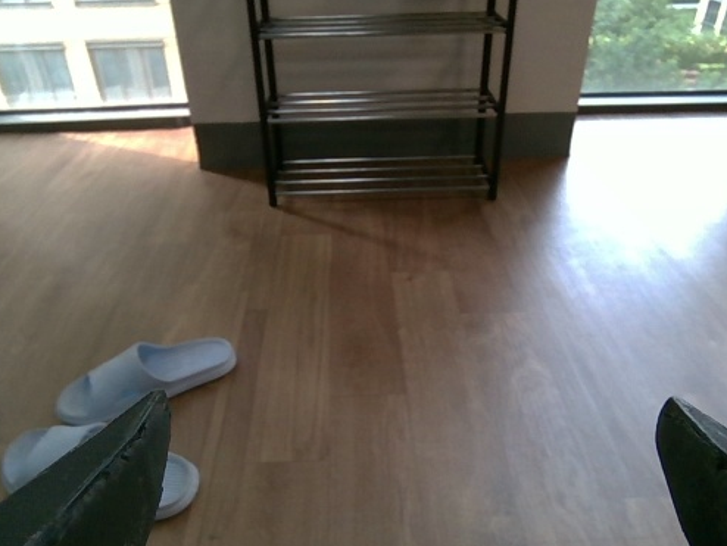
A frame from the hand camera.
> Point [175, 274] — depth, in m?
1.08m
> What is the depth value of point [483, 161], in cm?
144cm
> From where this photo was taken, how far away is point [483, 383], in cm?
83cm
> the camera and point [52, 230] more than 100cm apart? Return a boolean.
True
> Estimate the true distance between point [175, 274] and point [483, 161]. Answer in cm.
79cm
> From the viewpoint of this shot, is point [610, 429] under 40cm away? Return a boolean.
False
